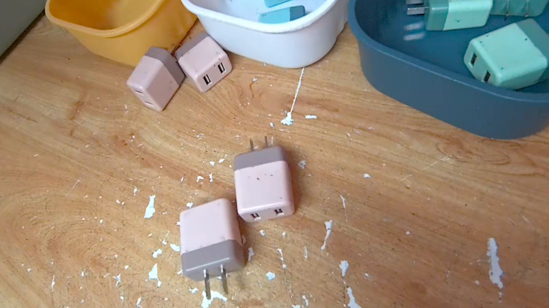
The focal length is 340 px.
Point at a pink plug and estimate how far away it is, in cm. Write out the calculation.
Position in the image: (263, 182)
Endpoints: (235, 183), (290, 177)
Span in the image = √((290 - 235)² + (183 - 177)²) = 55 px
Real span ≈ 4.2 cm
Distance = focal length × real span / span in the image = 340 × 4.2 / 55 = 26.0 cm
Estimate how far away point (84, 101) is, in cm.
39.1
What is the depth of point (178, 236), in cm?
28.0
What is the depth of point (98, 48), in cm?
36.9
